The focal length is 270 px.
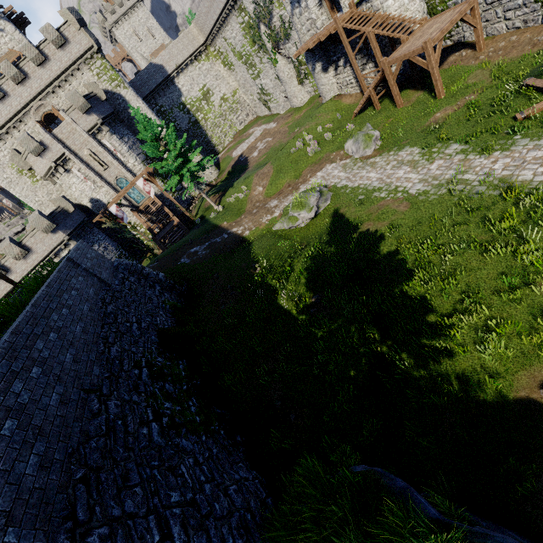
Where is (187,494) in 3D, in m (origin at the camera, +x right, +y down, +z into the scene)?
(-1.79, 4.76, 5.80)

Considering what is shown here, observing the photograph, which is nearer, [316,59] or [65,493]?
[65,493]

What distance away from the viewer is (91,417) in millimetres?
6121

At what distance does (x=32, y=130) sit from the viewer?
105ft

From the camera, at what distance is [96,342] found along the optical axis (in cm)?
845

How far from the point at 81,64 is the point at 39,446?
43.0 metres

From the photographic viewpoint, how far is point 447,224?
10.7 metres

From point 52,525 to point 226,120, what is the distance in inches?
2106

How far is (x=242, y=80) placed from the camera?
146ft

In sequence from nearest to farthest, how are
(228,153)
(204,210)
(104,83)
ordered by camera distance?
(204,210) < (104,83) < (228,153)

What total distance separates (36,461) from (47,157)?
37.1m

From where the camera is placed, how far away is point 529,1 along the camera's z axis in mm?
14328

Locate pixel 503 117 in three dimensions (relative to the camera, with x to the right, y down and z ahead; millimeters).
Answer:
(10450, -6935, 12227)

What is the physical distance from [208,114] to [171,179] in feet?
88.8

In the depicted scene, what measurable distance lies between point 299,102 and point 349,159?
73.8ft

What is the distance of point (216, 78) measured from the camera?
4562 centimetres

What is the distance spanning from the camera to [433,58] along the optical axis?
15.0m

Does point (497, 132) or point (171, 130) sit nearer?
point (497, 132)

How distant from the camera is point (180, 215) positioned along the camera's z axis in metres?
38.3

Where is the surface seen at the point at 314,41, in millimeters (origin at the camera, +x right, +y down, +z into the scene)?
(3509, -18864, 22234)

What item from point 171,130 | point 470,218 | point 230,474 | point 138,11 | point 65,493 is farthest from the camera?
point 138,11

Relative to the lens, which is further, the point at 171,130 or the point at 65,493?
the point at 171,130

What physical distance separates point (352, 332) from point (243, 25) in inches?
1658
